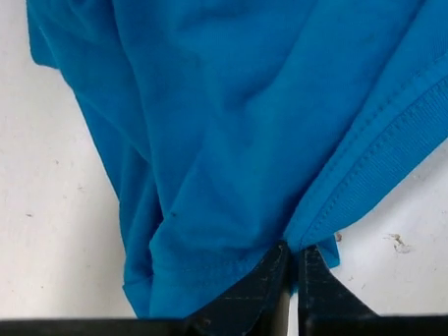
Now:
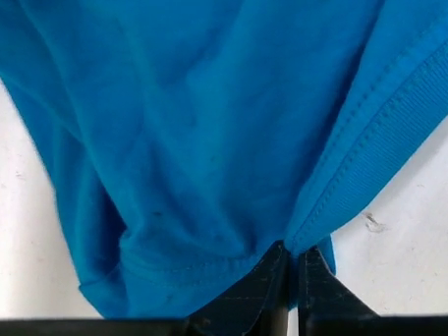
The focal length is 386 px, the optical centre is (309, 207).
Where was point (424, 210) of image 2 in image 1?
[447, 235]
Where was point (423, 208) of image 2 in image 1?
[447, 233]
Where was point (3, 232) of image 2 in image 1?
[58, 239]
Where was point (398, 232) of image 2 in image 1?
[423, 254]
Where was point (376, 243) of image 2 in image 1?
[402, 263]
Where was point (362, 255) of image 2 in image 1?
[388, 274]
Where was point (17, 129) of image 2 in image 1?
[84, 147]
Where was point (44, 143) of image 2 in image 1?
[109, 161]
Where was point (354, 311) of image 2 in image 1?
on the gripper
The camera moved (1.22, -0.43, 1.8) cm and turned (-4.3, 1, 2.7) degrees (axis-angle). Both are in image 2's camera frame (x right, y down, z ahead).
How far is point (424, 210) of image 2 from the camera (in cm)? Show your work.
In image 1: (447, 235)
Lens distortion: small
Corrected for the turn = (447, 235) rotated by (4.3, -1, -2.7) degrees = (440, 200)
Disparity in x = 440 - 424 = 16 px
Pixels from centre = 440 - 309 = 131 px
Depth = (focal length * move right - pixels from centre * move ahead) / disparity = (386 * 1.22 - 131 * 1.8) / 16 = (470.92 - 235.8) / 16 = 235.12 / 16 = 14.7 cm
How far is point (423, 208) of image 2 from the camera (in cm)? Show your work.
In image 1: (447, 233)
Lens distortion: small
Corrected for the turn = (447, 233) rotated by (4.3, -1, -2.7) degrees = (440, 198)
Disparity in x = 440 - 423 = 17 px
Pixels from centre = 440 - 309 = 131 px
Depth = (focal length * move right - pixels from centre * move ahead) / disparity = (386 * 1.22 - 131 * 1.8) / 17 = (470.92 - 235.8) / 17 = 235.12 / 17 = 13.8 cm
